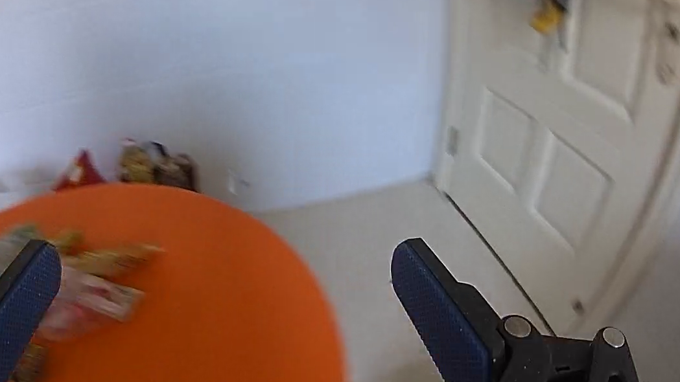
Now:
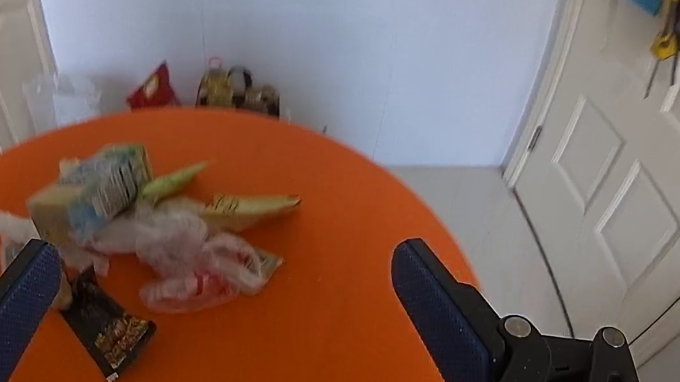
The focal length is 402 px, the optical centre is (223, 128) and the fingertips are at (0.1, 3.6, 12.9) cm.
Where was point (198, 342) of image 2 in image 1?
[84, 360]
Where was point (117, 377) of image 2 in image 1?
out of view
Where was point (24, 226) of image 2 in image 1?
out of view
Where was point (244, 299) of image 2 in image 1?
[118, 325]
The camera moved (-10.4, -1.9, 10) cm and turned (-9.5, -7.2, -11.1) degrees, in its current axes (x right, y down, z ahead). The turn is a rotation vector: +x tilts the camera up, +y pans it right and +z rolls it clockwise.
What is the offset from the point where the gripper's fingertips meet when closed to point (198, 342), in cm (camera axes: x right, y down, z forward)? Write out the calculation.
In image 1: (84, 360)
Lens distortion: too large to triangulate
Estimated depth ≈ 26.6 cm
Right of the camera ≈ -1.8 cm
Down from the camera ≈ 15.8 cm
From the fingertips = (right, down, depth) - fingertips = (-1.8, 15.8, 26.6) - (0.1, 3.6, 12.9) = (-1.9, 12.2, 13.7) cm
Is that point where the fingertips would close? no
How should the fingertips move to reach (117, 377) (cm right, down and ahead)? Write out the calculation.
In image 1: out of view, so can't triangulate
Estimated depth ≈ 23.9 cm
Right of the camera ≈ -7.6 cm
Down from the camera ≈ 17.8 cm
From the fingertips = (right, down, depth) - fingertips = (-7.6, 17.8, 23.9) - (0.1, 3.6, 12.9) = (-7.7, 14.2, 11.0) cm
Is that point where the fingertips would close? no
